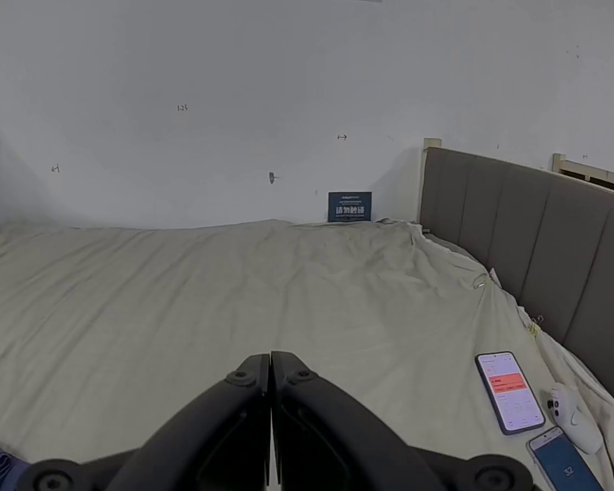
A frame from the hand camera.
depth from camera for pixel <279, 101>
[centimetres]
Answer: It's 105.8 cm away.
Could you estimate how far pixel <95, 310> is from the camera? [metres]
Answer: 0.567 m.
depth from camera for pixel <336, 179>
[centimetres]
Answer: About 118.9 cm.
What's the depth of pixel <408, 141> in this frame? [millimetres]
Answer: I'd say 1160 mm.
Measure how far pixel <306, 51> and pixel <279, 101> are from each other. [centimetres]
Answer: Around 22.0 cm, point to point.
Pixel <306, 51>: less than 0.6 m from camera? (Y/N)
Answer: N.
